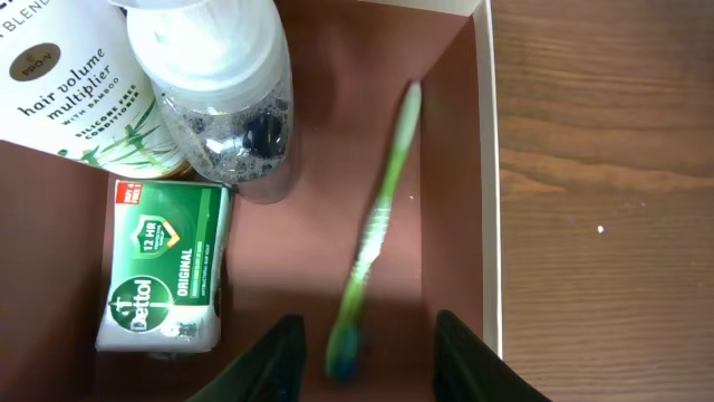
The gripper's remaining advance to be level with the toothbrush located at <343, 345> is 86 millimetres.
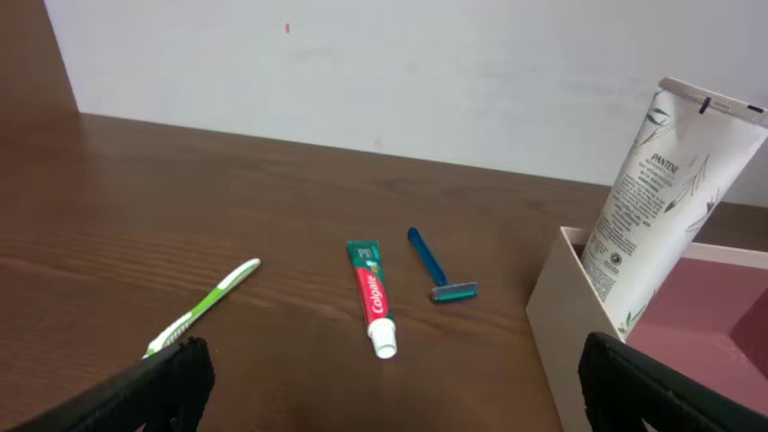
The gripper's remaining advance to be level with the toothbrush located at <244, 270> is 221 millimetres.
